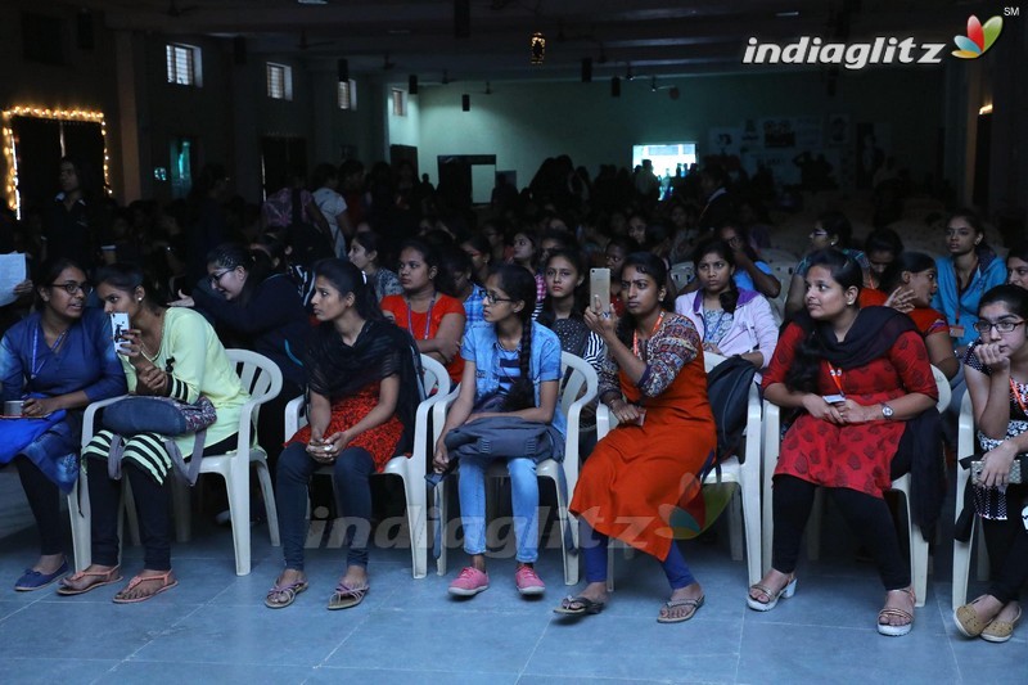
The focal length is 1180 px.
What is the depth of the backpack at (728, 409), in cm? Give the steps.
Edges: (739, 355), (716, 463)
Actual size ≈ 35.1 cm
Size in the image = √((739 - 716)² + (463 - 355)²) = 110 px
Depth = focal length · actual size / size in the image = 1180 · 35.1 / 110 = 376.5 cm
